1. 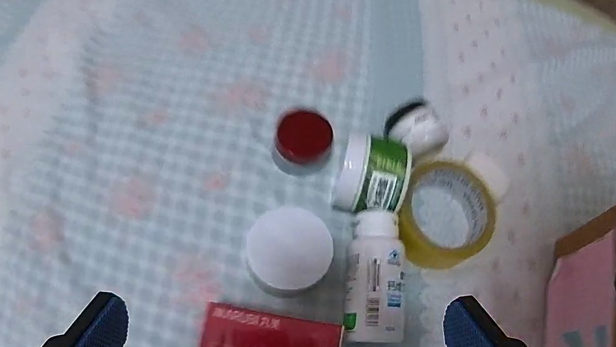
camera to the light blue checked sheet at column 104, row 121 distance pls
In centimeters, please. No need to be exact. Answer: 35 centimetres
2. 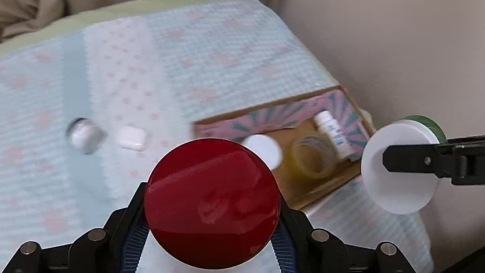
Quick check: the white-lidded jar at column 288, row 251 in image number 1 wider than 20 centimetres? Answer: No
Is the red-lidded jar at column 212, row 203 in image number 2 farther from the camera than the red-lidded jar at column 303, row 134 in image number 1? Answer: No
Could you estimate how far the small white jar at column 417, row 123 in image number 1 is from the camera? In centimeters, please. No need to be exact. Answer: 34 centimetres
